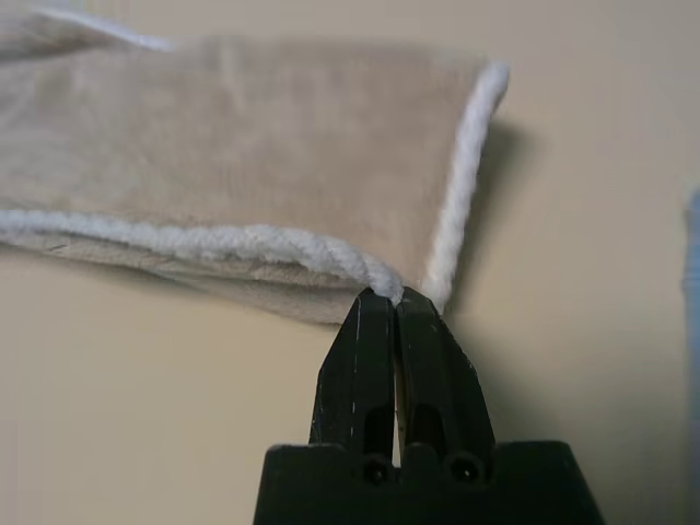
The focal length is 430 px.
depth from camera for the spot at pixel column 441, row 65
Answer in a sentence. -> The depth is 17.9 centimetres.
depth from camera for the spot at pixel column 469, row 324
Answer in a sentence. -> The depth is 14.8 centimetres.
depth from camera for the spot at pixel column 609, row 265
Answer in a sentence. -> The depth is 14.6 centimetres.
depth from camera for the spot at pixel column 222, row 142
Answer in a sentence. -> The depth is 19.2 centimetres.
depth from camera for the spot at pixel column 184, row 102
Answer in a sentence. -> The depth is 20.8 centimetres.
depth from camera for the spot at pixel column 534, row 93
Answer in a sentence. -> The depth is 19.4 centimetres.
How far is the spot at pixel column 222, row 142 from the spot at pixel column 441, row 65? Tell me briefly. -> roughly 10.0 centimetres
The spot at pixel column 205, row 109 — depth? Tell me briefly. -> 20.4 centimetres.
